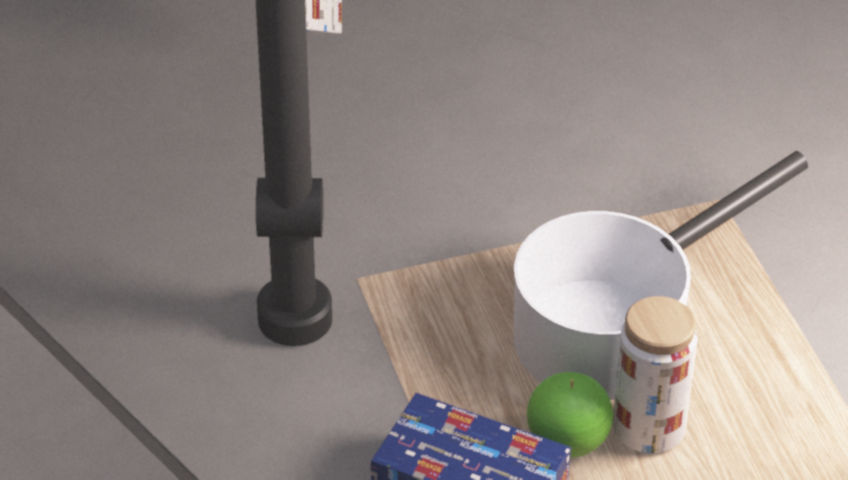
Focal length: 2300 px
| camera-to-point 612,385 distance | 7.3 feet |
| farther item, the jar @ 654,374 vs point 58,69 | point 58,69 |
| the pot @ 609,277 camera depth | 7.7 feet |
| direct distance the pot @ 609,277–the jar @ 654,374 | 0.8 feet |
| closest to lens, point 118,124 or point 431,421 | point 431,421 |
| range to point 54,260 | 7.8 feet |
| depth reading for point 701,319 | 7.6 feet |
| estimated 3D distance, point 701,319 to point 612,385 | 0.5 feet |
